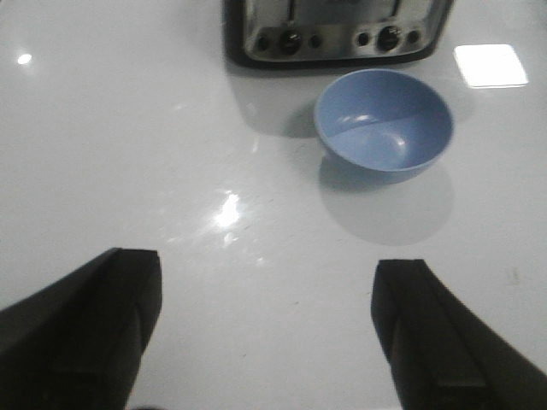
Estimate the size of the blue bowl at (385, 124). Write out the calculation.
Physical size ≈ 13.0 cm
Edges: (320, 95), (440, 155)
Size in the image = √((440 - 320)² + (155 - 95)²) = 134 px
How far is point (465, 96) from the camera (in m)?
0.512
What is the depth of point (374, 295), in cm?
10.8
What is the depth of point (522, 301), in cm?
36.5
